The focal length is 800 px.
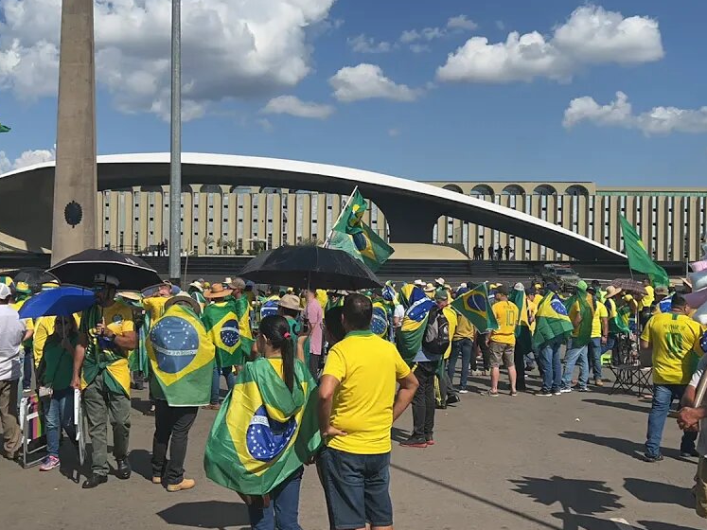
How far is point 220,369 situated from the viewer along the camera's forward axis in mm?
11976

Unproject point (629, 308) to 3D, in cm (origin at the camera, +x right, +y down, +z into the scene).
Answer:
(566, 88, 1683)

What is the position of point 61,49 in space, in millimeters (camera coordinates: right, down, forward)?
(-8480, -6264, 22705)

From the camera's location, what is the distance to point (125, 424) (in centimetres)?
733

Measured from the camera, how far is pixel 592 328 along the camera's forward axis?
44.2 feet

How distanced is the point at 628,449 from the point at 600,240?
244 ft

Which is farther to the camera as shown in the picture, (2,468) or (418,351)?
(418,351)

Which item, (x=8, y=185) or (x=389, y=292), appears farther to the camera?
(x=8, y=185)

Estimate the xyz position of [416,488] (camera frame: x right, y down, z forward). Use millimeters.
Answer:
(560, 1997, 7197)

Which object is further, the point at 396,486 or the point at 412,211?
the point at 412,211

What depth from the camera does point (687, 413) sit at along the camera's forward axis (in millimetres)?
4534

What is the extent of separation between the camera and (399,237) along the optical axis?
181 ft

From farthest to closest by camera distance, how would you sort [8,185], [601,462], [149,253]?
[149,253]
[8,185]
[601,462]

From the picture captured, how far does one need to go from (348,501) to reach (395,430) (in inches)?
225

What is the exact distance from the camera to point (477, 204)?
54562 millimetres

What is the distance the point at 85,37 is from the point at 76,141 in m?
3.02

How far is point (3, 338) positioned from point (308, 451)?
456 cm

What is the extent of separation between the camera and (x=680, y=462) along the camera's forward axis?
28.3 ft

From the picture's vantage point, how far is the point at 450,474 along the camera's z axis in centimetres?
774

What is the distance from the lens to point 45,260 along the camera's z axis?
52.5 meters

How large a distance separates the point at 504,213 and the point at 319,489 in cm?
4897

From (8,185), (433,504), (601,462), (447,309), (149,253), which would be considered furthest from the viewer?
(149,253)

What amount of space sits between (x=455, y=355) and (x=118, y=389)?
7.55 meters
